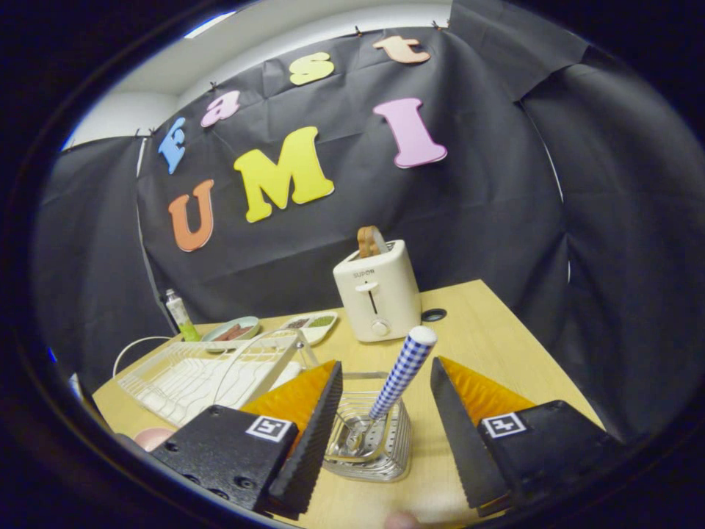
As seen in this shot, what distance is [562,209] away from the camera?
496 mm

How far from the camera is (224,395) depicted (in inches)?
10.96

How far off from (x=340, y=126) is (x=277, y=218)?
0.397 m

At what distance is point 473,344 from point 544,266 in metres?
0.529

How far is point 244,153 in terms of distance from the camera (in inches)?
27.76

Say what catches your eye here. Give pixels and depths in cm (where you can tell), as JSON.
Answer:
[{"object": "small wire basket", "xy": [380, 449]}, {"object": "green tube", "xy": [178, 315]}, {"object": "divided tray", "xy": [310, 325], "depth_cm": 55.1}, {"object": "white wire dish rack", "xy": [203, 375]}, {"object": "small green dish", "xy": [233, 328], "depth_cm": 64.6}, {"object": "plate", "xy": [153, 437]}]

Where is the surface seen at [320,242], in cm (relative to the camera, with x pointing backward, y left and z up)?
(-71.5, 9.8, 7.8)

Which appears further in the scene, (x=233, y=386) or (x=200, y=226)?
(x=200, y=226)

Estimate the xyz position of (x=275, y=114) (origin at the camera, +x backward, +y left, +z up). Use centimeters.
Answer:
(-65.8, 31.2, 62.7)

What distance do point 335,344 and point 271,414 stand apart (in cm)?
35.7

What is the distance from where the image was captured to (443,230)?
635 millimetres

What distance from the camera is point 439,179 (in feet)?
1.995

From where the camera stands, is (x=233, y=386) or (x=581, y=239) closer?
(x=233, y=386)

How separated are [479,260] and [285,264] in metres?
0.604

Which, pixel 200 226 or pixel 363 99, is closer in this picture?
pixel 363 99

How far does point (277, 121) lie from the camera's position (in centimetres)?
66.3

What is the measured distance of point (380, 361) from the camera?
1.049 feet

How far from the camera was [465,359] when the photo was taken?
247 mm
